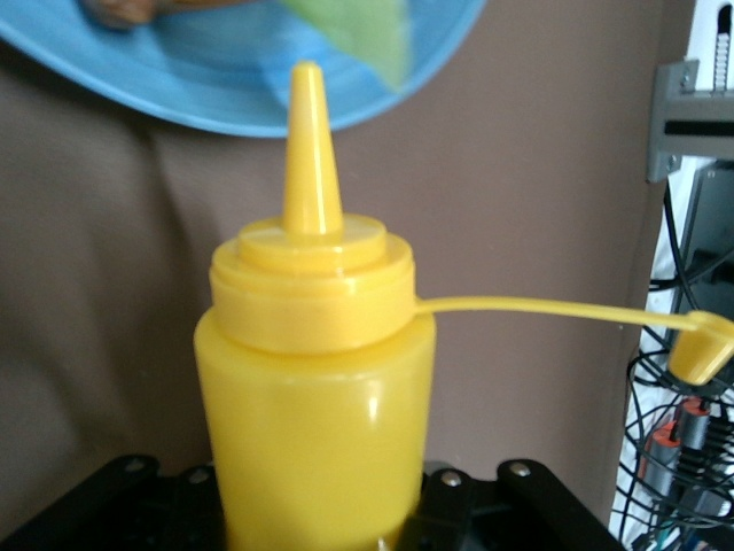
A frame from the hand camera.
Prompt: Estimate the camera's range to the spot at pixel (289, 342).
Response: The spot at pixel (289, 342) sits about 80 millimetres away.

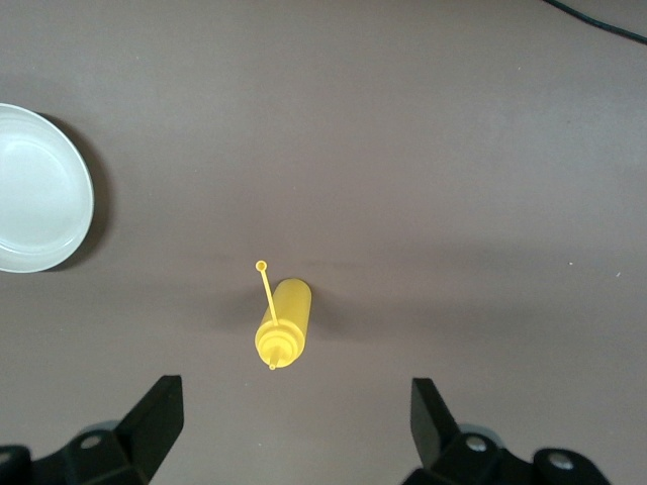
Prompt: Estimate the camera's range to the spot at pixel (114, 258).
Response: The spot at pixel (114, 258) sits about 500 millimetres away.

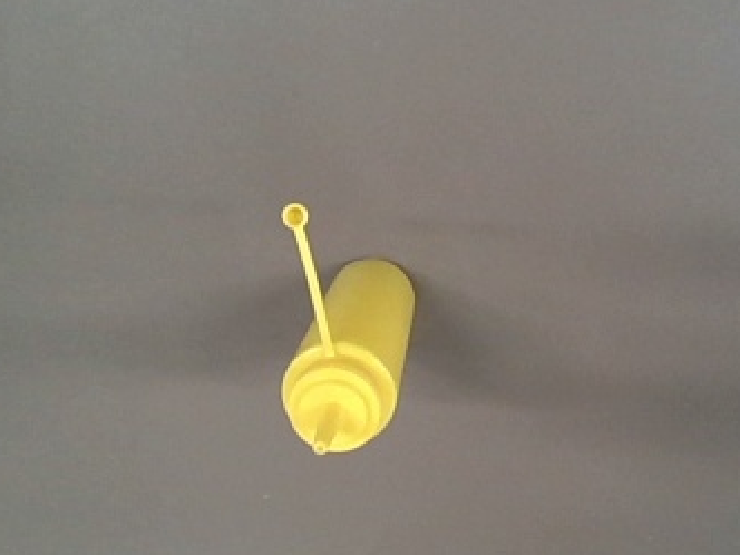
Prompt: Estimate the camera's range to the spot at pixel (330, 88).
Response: The spot at pixel (330, 88) sits about 459 millimetres away.

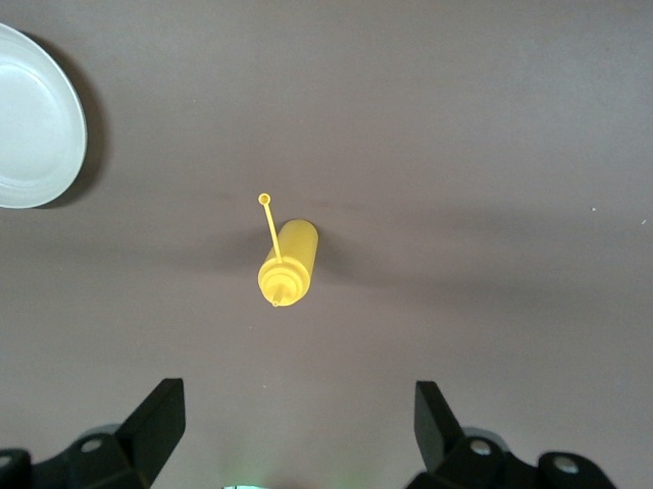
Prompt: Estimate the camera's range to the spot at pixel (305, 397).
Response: The spot at pixel (305, 397) sits about 569 millimetres away.

